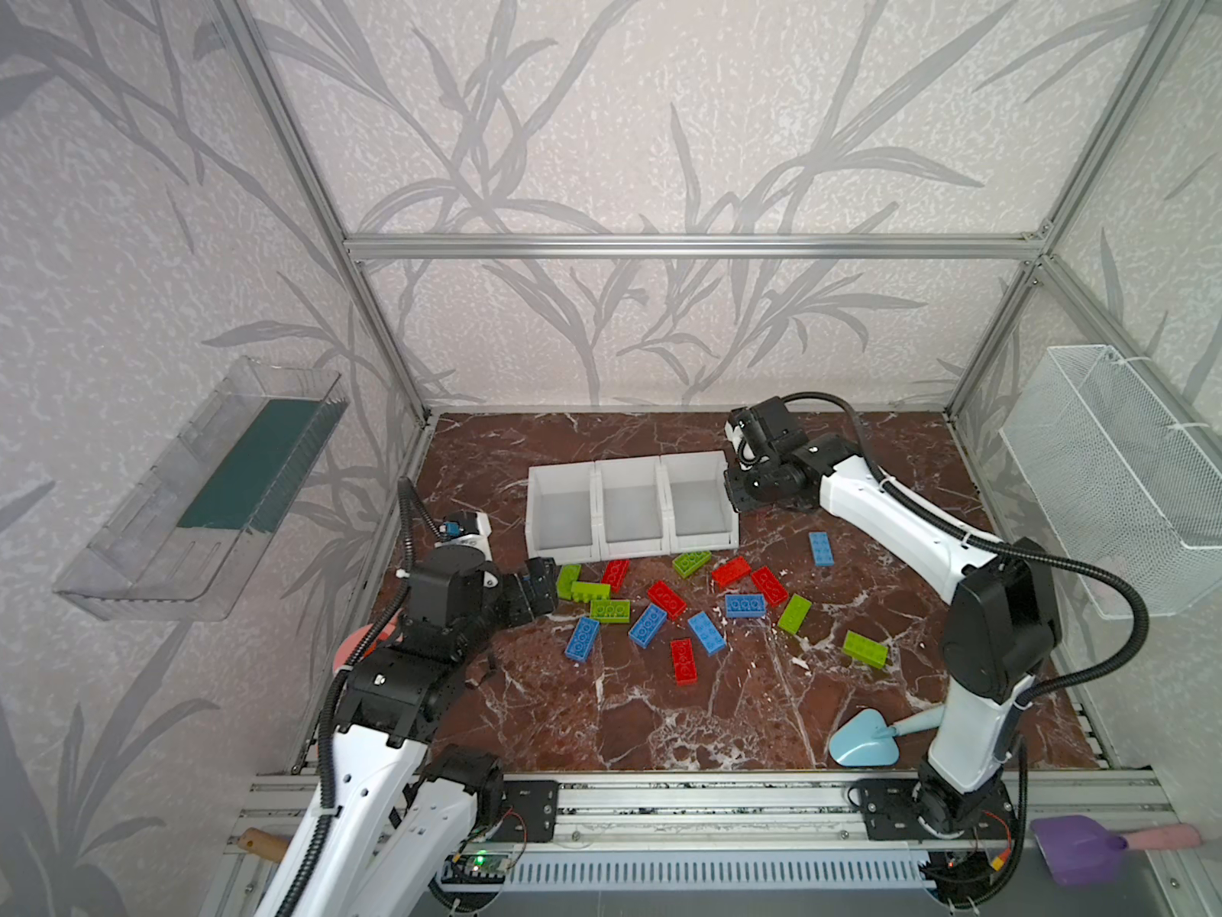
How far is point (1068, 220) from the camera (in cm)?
91.5
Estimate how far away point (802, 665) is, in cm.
87.9
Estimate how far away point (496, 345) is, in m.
1.14
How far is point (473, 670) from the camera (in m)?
0.88
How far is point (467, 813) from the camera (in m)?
0.62
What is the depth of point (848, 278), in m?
1.04
